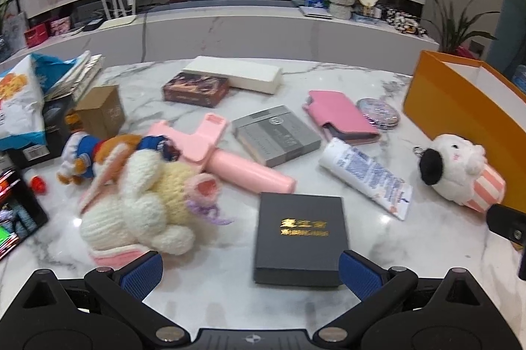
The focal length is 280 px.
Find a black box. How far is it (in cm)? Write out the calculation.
Position in the image: (301, 237)
Opposite edges: (255, 238), (348, 243)
Size in pixels = sqrt((348 - 255)^2 + (243 - 238)^2) = 93 px
Real size: about 7.3 cm
Distance = focal length * real size / size in pixels = 280 * 7.3 / 93 = 22.0 cm
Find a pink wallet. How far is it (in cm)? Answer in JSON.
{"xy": [340, 116], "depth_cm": 34.4}
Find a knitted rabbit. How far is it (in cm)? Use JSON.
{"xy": [143, 207], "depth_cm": 18.3}
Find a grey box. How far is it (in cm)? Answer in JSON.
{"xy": [275, 135], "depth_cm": 32.0}
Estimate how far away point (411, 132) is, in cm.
36.8
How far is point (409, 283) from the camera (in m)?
0.082
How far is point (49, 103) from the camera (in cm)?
33.6
